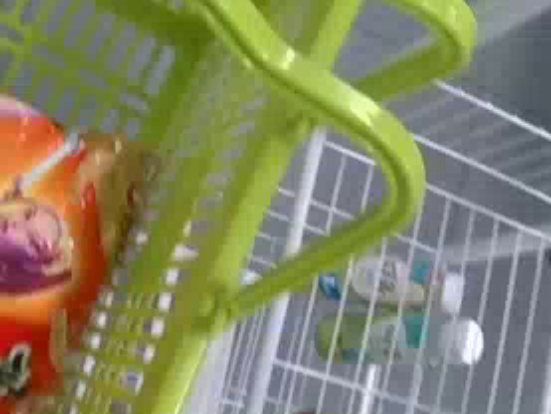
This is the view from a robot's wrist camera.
In this picture, how far from the camera is point (550, 54)? Roughly is fine. Say it as you would aloud. One thousand seven hundred five millimetres
Which sits closer to the camera, point (540, 54) or point (68, 329), in this frame? Point (68, 329)
nearer the camera? point (406, 182) or point (496, 12) Point (406, 182)
Tell me the distance from the viewpoint to point (546, 54). Roughly is fine. Say it as you would aloud. One thousand six hundred ninety-eight millimetres
What's the range from the camera to point (233, 200)? Roughly is fine. Say it as you would aloud. Three hundred thirty-one millimetres
